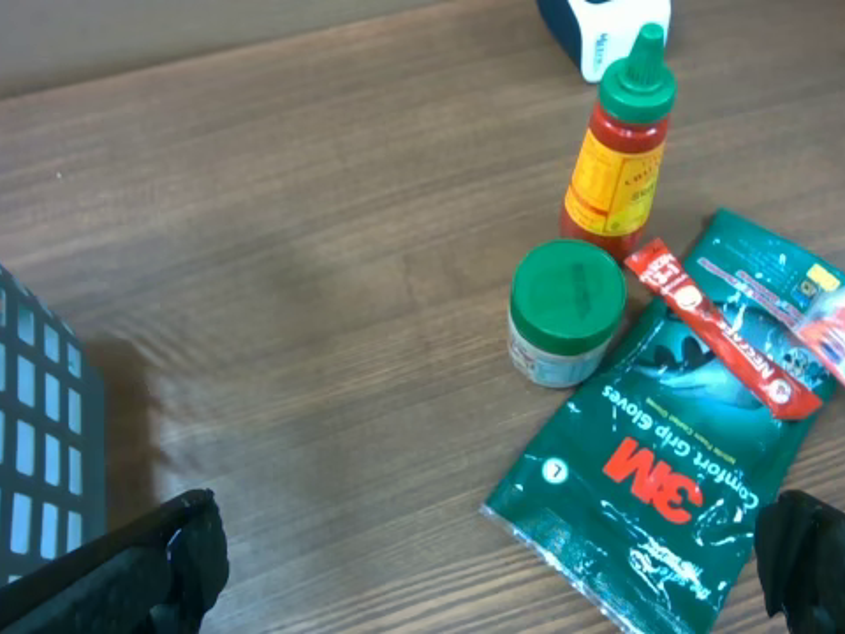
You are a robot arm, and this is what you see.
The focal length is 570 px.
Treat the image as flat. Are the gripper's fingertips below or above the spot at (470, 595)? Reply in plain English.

The gripper's fingertips appear above the spot at (470, 595) in the image.

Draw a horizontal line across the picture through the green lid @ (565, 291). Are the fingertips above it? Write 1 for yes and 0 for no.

0.

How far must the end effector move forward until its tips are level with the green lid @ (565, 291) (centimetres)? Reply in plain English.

Around 22.9 cm to go.

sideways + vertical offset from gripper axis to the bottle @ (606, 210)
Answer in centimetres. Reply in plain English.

Move 6.9 cm right and 2.7 cm down.

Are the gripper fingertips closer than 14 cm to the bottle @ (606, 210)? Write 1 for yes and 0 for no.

0

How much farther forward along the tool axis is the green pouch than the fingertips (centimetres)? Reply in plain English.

Approximately 19.5 cm.

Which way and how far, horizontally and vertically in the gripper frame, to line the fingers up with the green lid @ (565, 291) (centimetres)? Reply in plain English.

Move 3.8 cm right and 5.8 cm down.

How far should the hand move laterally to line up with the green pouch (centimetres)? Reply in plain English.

It comes to 8.6 cm right.

